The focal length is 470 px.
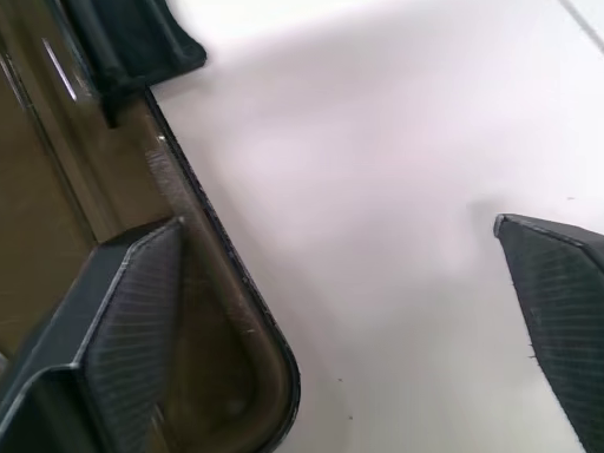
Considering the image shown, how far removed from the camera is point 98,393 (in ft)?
0.19

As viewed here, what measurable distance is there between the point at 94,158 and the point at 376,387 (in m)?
0.08

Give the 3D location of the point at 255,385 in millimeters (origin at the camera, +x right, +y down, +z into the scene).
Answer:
(-9, 31, 91)

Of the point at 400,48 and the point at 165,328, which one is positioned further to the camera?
the point at 400,48

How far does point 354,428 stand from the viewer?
94 millimetres

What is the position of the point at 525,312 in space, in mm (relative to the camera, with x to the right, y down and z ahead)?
(43, 16, 93)

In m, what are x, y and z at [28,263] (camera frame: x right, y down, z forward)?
(-0.057, 0.008, 0.094)

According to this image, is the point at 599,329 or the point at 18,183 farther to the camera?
the point at 18,183

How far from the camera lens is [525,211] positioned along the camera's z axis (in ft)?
0.39

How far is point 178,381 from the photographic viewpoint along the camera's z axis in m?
0.09

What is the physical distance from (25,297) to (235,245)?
0.04 metres

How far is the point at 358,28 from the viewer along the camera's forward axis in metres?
0.13

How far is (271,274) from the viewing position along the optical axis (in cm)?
10.3

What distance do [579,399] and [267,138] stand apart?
0.08m

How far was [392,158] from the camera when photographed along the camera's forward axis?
119 mm

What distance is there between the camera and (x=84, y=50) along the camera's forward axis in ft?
0.32

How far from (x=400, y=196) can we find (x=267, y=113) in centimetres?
3.9

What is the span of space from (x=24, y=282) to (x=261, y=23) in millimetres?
89

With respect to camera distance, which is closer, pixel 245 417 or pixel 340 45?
pixel 245 417

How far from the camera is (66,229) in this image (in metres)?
0.10
